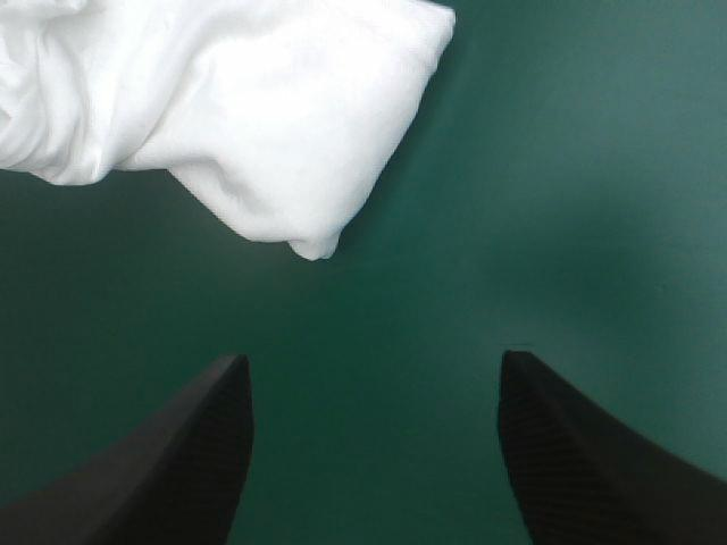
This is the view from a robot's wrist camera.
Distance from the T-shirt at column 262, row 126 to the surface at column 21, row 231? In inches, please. 8.9 inches
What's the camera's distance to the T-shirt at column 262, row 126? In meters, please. 0.226 meters
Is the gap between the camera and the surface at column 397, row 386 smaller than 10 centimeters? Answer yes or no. No
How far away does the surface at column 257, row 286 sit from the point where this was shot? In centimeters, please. 29.0 centimeters
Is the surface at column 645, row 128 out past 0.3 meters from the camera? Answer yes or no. No
